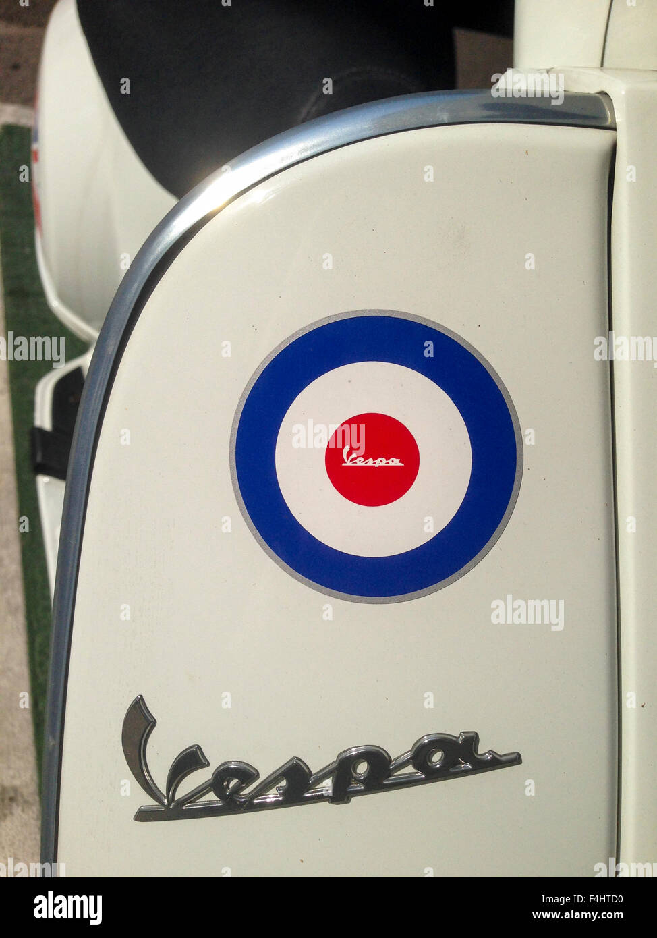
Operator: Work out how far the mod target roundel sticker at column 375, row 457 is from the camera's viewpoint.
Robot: Around 336 millimetres.
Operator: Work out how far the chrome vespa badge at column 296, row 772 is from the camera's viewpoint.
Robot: Around 342 millimetres.
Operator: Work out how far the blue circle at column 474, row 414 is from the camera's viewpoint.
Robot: Around 336 millimetres.
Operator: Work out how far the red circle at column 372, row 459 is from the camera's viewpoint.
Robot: Around 336 millimetres.
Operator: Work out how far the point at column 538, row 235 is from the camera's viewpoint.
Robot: Around 335 millimetres.
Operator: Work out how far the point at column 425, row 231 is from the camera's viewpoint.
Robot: Around 332 millimetres.
